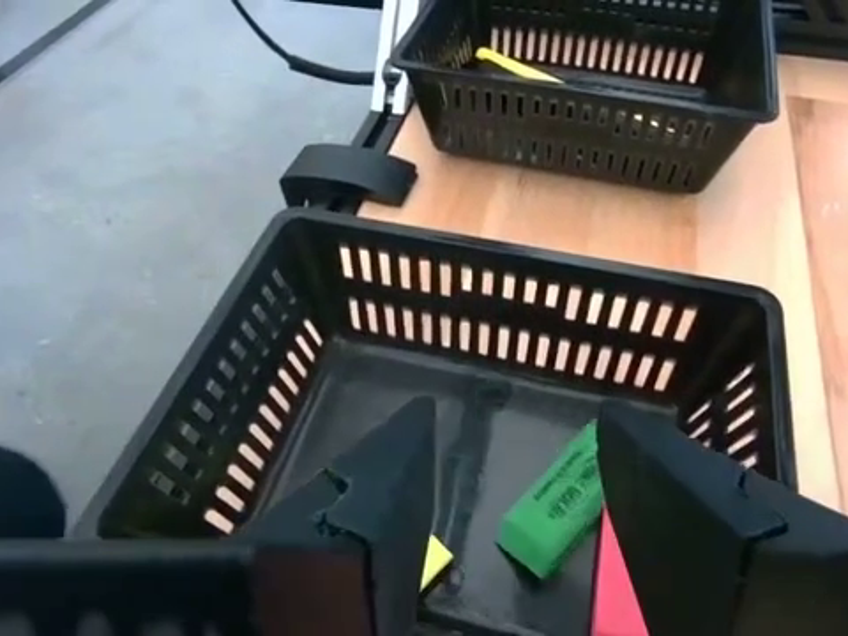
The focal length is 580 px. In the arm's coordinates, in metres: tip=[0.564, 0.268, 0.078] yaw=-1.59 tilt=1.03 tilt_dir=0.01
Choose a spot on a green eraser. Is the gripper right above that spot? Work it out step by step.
Green eraser: pixel (548, 500)
Where the gripper would land: (512, 543)
Offset right in the image ~ 0.011 m
Offset up in the image ~ 0.012 m
Image right, in the arm's axes = (cos(yaw), sin(yaw)) = (cos(-1.59), sin(-1.59)) = (-0.019, -1.000)
Image up, in the arm's axes = (-sin(yaw), cos(yaw)) = (1.000, -0.019)
Move = offset right * image right + offset up * image up = 0.011 * (-0.019, -1.000) + 0.012 * (1.000, -0.019) = (0.012, -0.011) m
Target = tip + move = (0.564, 0.268) + (0.012, -0.011) = (0.576, 0.257) m
Distance to move = sqrt(0.012**2 + (-0.011)**2) = 0.016 m
Lined up (within 0.02 m)? 0.016 < 0.02, so yes
